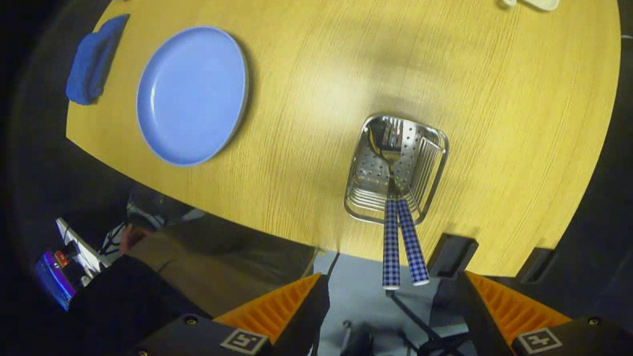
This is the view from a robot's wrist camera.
For the spot at (367,266) versus the spot at (514,62), the deeper object is the spot at (367,266).
The spot at (506,259) and the spot at (431,286) differ in depth, and the closer of them is the spot at (506,259).
In this image, the depth of the spot at (522,185) is roughly 27 cm.
